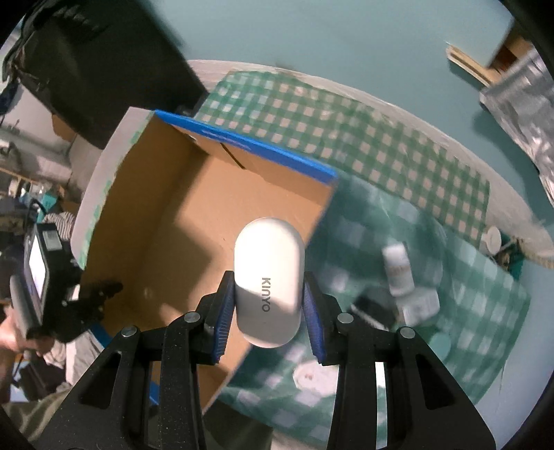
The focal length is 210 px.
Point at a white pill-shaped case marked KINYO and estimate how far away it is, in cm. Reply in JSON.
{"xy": [268, 280], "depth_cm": 9.8}
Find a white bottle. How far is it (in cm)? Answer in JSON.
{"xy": [398, 266], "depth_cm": 22.9}
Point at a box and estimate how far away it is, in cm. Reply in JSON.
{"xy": [166, 207], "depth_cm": 30.3}
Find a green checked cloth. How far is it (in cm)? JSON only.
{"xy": [381, 148], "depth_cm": 56.4}
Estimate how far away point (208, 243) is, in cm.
28.3
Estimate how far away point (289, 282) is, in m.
0.10
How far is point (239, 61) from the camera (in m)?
0.66
